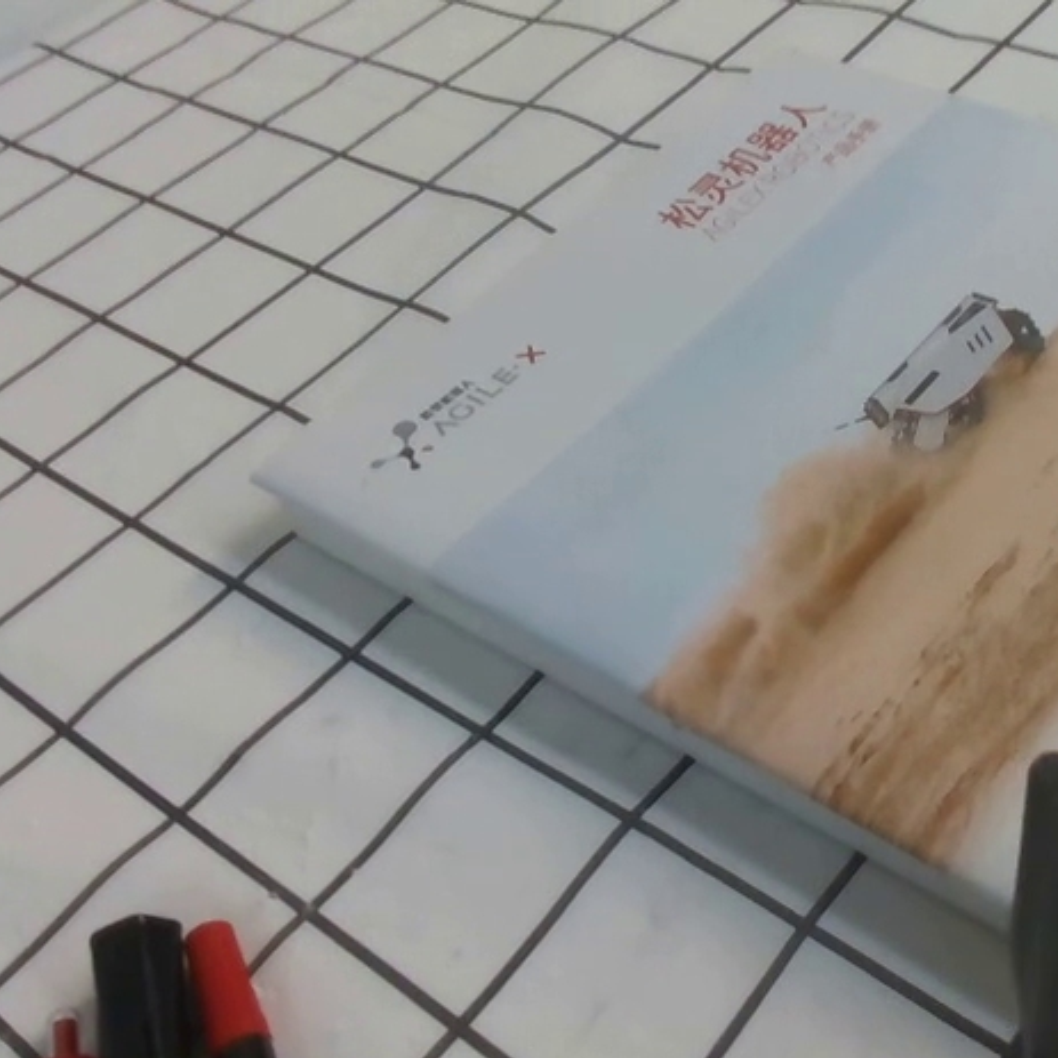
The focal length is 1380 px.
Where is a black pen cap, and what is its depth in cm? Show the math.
Location: (140, 972)
Opposite edges: (97, 1004), (188, 996)
Apparent span = sqrt((188 - 97)^2 + (1004 - 996)^2) = 91 px
Real span: about 1.5 cm
Depth = focal length * real span / apparent span = 1380 * 1.5 / 91 = 22.7 cm
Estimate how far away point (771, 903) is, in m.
0.244
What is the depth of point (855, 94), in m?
0.392
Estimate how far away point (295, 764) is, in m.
0.279
